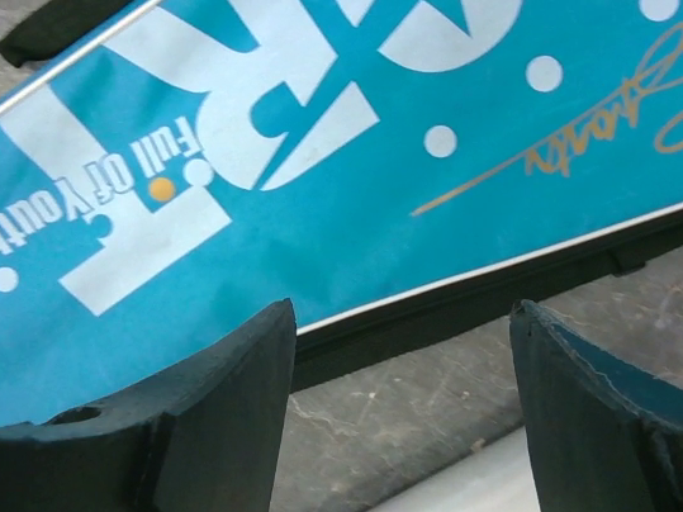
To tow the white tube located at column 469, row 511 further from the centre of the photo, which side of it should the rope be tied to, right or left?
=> Right
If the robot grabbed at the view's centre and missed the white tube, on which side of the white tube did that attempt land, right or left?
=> Left
